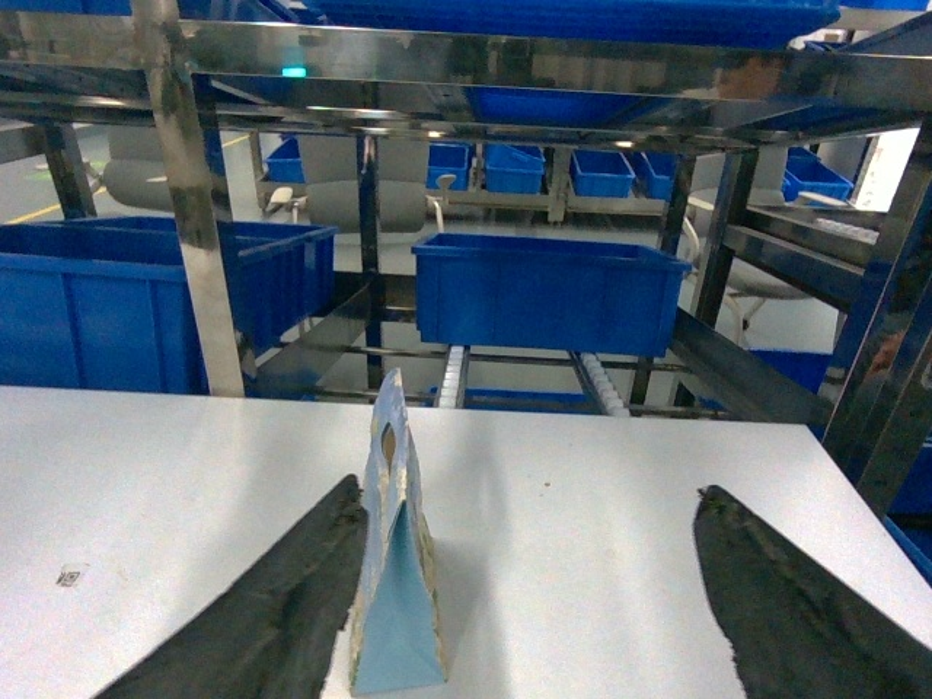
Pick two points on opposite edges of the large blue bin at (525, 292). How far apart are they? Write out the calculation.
Physical span ≈ 44.3 cm
Edge pixels: (417, 286), (676, 302)
Apparent span = √((676 - 417)² + (302 - 286)²) = 259 px
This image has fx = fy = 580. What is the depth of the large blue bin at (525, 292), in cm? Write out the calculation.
Depth = focal length · physical span / apparent span = 580 · 44.3 / 259 = 99.2 cm
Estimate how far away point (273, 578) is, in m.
0.072
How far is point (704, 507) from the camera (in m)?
0.098
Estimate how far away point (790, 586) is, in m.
0.075
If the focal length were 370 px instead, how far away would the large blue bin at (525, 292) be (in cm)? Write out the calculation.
Depth = focal length · physical span / apparent span = 370 · 44.3 / 259 = 63.3 cm
